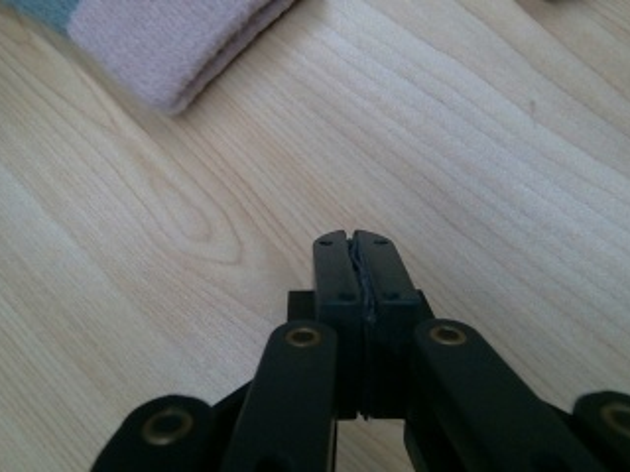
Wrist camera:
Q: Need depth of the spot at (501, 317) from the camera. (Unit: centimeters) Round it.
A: 13
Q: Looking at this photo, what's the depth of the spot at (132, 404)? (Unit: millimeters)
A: 139
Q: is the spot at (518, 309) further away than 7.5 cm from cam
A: Yes
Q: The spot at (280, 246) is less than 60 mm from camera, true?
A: No
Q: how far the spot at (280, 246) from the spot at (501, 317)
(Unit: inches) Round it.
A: 3
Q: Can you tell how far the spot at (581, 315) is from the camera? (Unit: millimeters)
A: 130
